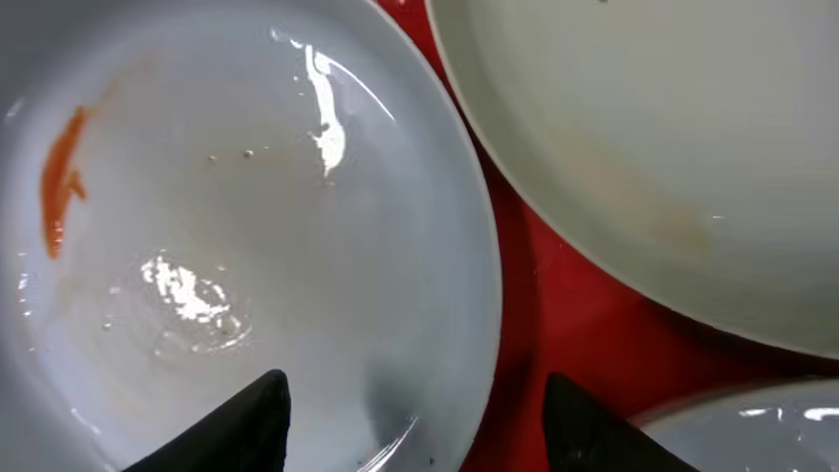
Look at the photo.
Operator check: the smeared plate near <237, 197> left or right of TCP?
Answer: left
Determine, in the wrist camera frame, whether the TCP must shift up or down to point straight at the smeared plate near <237, 197>.
Answer: up
Would the smeared plate near <237, 197> remain out ahead of the end effector after it moves 3 cm forward? (yes/no)
Answer: yes
